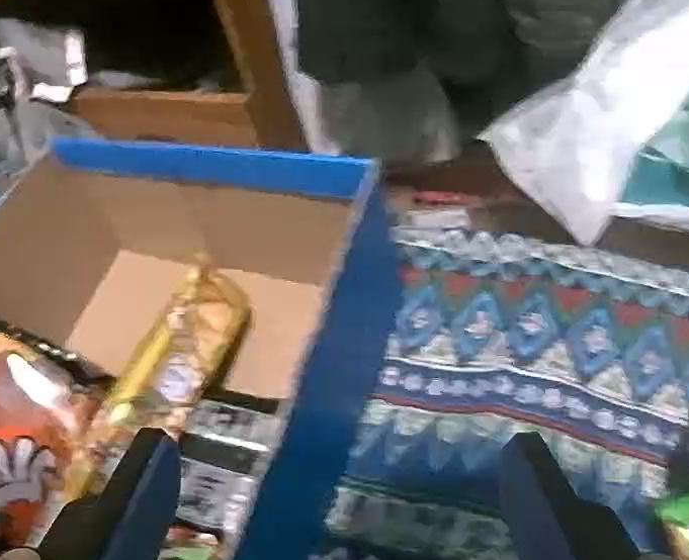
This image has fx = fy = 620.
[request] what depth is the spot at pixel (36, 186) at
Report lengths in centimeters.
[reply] 35.8 centimeters
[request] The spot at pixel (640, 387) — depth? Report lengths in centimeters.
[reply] 30.2 centimeters
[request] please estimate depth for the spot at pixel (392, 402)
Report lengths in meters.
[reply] 0.337 meters
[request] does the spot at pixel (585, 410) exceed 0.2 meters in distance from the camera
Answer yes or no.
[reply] Yes
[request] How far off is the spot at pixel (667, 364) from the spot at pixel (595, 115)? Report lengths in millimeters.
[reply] 211 millimeters
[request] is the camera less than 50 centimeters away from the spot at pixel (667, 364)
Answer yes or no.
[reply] Yes
